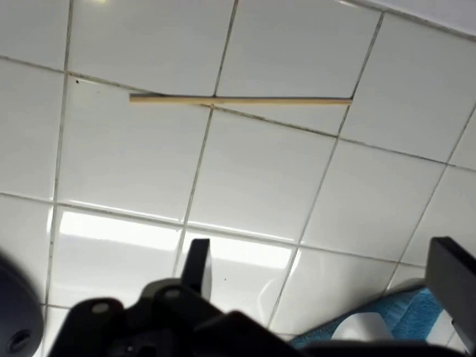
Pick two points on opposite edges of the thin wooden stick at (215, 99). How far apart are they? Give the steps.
Physical size ≈ 17.8 cm
Edge pixels: (129, 98), (350, 102)
Size in pixels = √((350 - 129)² + (102 - 98)²) = 221 px
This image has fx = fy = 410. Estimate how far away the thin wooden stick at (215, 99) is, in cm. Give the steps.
Distance from the camera = focal length × physical size / size in pixels = 410 × 17.8 / 221 = 33.0 cm
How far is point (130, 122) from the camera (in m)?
0.324
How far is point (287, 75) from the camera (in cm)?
32.0
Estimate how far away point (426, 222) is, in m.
0.394
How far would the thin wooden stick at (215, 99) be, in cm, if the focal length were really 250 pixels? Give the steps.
Distance from the camera = focal length × physical size / size in pixels = 250 × 17.8 / 221 = 20.1 cm
